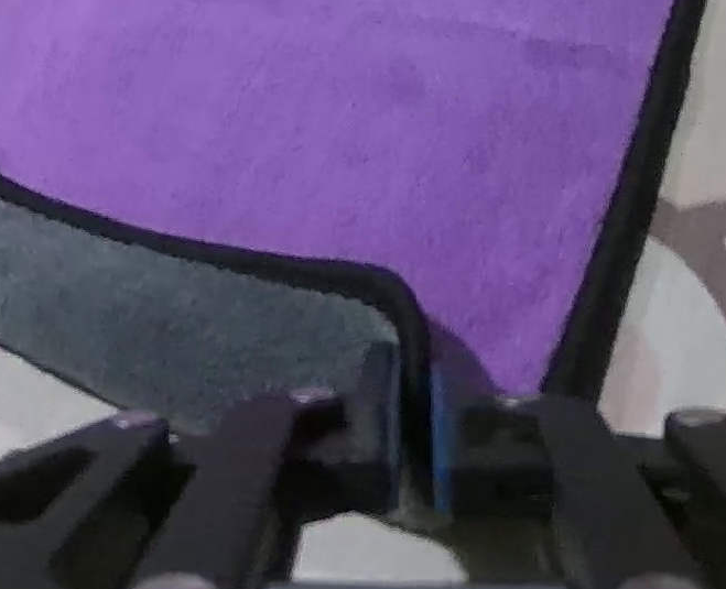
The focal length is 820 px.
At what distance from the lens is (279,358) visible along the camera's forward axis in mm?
171

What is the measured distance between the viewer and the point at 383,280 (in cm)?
17.3

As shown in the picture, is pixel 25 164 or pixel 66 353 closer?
pixel 66 353

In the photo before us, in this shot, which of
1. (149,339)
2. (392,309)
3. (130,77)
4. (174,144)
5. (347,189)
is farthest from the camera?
(130,77)

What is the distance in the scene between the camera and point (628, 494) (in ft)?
0.243

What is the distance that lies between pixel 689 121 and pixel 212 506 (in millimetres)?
186

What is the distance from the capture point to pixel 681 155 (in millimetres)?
207

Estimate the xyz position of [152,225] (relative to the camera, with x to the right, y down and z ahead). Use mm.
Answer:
(-60, -19, 230)

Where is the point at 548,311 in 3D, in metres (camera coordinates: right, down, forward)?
(0.043, 0.004, 0.189)

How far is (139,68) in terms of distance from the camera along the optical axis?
26.8cm

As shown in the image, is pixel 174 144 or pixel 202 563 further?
pixel 174 144

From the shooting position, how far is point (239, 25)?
0.269 metres

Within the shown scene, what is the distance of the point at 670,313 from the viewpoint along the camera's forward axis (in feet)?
0.607

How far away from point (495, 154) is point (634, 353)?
2.68 inches

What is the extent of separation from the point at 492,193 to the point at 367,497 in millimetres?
131

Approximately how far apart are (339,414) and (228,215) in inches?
5.29

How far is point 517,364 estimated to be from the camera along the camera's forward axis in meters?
0.184

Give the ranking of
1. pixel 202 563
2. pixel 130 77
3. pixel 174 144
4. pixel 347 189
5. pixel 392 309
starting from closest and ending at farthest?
1. pixel 202 563
2. pixel 392 309
3. pixel 347 189
4. pixel 174 144
5. pixel 130 77

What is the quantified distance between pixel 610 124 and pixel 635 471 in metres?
0.155

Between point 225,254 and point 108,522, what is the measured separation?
0.427ft

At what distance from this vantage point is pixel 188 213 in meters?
0.230

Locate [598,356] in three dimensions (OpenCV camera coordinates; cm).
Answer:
(5.4, 1.5, 18.4)

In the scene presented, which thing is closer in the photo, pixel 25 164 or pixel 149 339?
pixel 149 339
